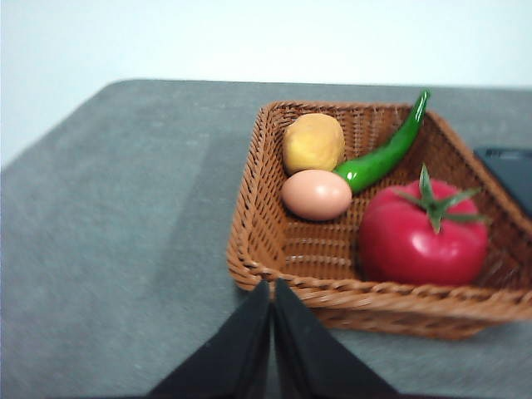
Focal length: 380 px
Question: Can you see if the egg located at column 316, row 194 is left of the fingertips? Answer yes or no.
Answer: no

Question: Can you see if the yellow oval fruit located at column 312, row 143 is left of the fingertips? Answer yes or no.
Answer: no

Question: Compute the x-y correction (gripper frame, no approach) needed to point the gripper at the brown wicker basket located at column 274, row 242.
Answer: 0.1 cm right, 5.9 cm down.

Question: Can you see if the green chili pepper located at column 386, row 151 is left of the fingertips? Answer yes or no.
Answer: no

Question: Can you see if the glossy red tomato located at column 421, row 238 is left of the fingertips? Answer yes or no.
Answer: no

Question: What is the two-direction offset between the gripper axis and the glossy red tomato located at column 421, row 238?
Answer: 8.6 cm right, 2.8 cm down.

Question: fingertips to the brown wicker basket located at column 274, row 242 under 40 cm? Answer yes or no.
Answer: yes

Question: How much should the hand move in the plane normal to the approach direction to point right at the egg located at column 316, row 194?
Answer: 3.5 cm right, 3.3 cm down.

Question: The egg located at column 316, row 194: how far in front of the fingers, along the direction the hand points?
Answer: 18.6 cm forward.

